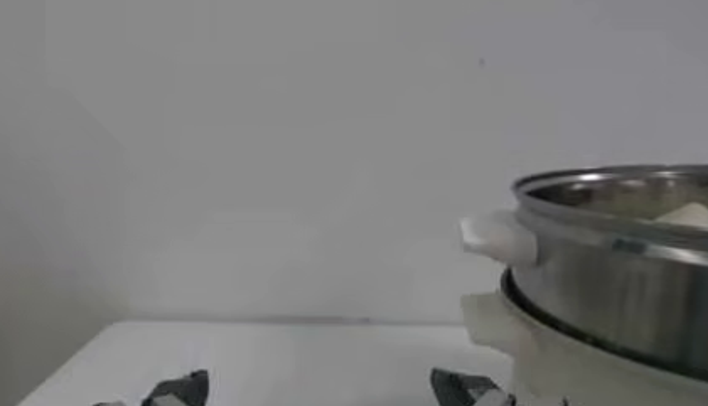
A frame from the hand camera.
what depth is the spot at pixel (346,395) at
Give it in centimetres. 53.5
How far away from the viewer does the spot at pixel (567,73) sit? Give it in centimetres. 65.9
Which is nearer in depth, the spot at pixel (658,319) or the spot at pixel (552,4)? spot at pixel (658,319)
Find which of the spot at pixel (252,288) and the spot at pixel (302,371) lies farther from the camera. spot at pixel (252,288)
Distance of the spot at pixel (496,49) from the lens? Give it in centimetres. 65.5
